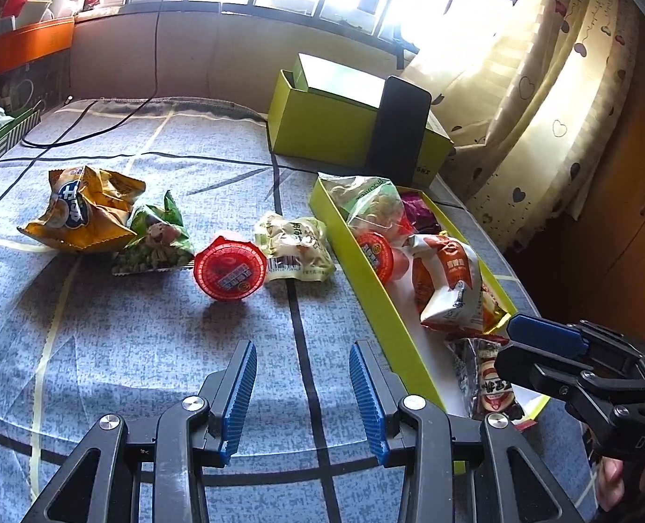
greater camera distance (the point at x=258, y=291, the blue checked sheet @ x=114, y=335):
point at x=258, y=291
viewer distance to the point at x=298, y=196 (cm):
30.6
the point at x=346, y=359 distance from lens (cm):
18.6
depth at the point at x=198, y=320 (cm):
17.0
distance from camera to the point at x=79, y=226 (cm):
14.1
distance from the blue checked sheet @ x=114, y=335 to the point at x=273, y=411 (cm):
10.8
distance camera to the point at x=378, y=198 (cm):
23.9
